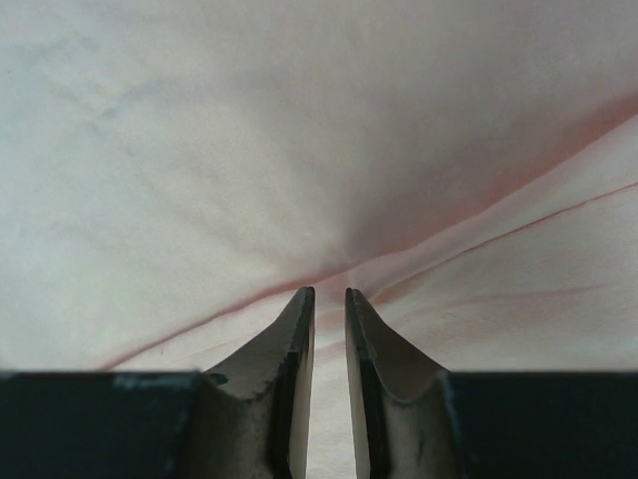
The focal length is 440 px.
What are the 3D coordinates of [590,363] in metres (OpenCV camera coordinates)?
(0.089, 0.041, 0.138)

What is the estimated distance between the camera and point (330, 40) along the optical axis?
0.136m

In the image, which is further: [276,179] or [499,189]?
[276,179]

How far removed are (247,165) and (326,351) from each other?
81 mm

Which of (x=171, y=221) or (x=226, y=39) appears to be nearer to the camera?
(x=226, y=39)

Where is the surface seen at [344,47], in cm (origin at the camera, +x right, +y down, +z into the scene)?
(0.8, -6.0, 13.5)

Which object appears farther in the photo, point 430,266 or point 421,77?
point 430,266

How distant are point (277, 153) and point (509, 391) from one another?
0.447 feet

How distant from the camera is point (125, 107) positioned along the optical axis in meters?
0.181

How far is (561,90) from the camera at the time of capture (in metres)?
0.115

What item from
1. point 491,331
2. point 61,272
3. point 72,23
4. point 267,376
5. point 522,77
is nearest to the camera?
point 267,376

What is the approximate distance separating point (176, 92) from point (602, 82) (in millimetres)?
142

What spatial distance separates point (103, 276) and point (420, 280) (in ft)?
0.538

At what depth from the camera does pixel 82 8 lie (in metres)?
0.173

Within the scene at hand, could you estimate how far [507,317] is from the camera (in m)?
0.144

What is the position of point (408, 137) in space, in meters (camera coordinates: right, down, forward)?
(0.028, -0.032, 0.137)

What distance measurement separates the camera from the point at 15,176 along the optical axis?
229mm

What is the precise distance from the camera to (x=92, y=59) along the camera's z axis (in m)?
0.180

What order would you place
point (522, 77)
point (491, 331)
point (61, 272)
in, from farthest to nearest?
point (61, 272)
point (491, 331)
point (522, 77)

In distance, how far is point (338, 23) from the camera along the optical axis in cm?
13.4

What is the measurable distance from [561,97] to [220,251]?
5.37 inches

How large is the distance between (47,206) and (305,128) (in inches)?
6.13

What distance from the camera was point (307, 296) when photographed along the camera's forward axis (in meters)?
0.136
